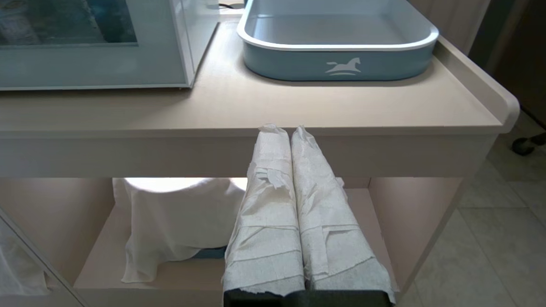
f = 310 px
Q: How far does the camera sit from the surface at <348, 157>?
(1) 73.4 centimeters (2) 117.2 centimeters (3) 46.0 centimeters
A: (3) 46.0 centimeters
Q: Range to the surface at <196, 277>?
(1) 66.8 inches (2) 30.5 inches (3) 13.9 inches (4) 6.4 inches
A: (2) 30.5 inches
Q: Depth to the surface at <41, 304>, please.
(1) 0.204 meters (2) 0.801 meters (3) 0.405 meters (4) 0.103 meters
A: (2) 0.801 meters
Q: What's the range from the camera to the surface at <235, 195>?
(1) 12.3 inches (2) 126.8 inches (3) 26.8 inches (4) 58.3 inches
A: (3) 26.8 inches
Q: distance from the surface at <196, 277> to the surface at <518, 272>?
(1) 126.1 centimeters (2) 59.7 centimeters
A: (1) 126.1 centimeters
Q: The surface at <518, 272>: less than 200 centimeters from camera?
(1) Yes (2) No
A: (1) Yes
